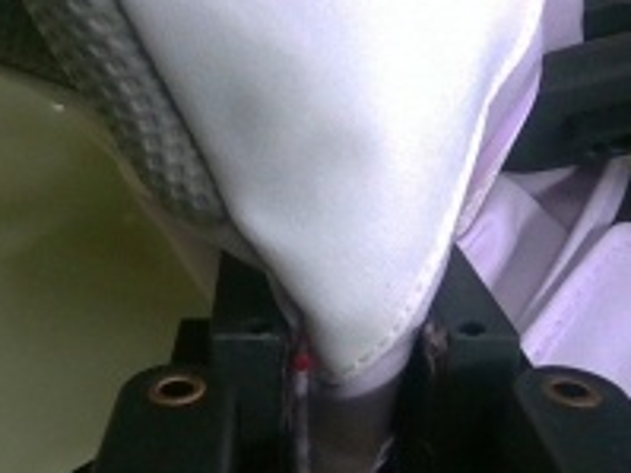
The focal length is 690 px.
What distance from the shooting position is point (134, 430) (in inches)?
2.53

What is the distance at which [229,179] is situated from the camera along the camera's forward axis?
0.075 metres

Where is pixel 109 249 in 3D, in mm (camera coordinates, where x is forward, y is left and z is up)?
(172, 52, -3)

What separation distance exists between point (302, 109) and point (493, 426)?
0.132 feet

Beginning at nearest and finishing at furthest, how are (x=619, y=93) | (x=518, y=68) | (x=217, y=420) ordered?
(x=217, y=420)
(x=518, y=68)
(x=619, y=93)

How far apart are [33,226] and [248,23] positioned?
0.379 feet

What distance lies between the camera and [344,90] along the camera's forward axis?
0.073m

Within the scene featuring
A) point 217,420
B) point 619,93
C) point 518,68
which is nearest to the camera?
point 217,420

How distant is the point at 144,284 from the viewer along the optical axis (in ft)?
0.568

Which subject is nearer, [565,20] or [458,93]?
[458,93]

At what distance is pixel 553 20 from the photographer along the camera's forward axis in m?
0.128

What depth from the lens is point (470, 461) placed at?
0.078 meters

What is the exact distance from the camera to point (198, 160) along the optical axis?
7.6 cm

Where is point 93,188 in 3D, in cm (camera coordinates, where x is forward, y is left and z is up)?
(17.5, 5.7, 1.2)

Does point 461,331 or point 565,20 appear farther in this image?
point 565,20

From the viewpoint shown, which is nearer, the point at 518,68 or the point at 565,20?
the point at 518,68

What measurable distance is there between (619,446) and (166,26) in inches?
2.28

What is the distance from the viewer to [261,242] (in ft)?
0.251

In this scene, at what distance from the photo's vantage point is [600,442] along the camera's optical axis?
63 millimetres

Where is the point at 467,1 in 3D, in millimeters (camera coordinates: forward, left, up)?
(84, -18, 28)

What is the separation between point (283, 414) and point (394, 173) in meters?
0.030

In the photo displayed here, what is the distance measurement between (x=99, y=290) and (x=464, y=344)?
116mm

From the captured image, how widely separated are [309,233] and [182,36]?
2.4cm
